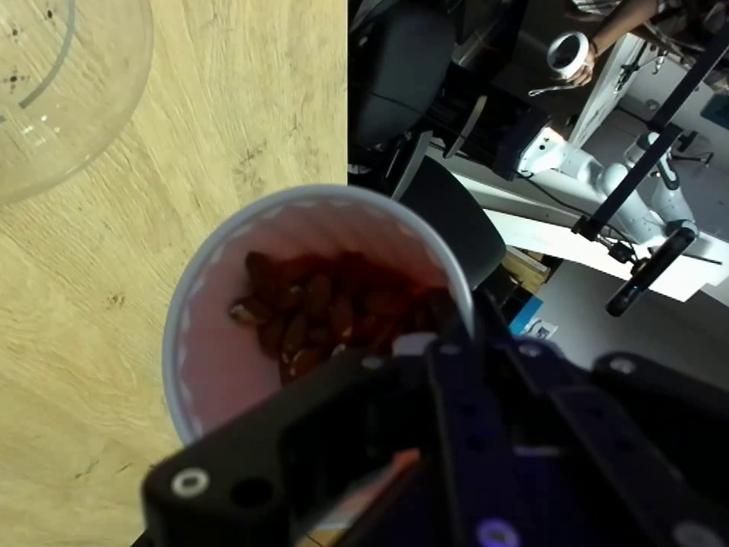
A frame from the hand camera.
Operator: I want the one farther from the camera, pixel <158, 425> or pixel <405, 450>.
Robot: pixel <158, 425>
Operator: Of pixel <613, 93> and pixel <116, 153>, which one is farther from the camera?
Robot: pixel <613, 93>
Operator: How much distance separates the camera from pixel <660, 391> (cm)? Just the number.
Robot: 11.3
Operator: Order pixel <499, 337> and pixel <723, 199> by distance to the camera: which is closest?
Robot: pixel <499, 337>
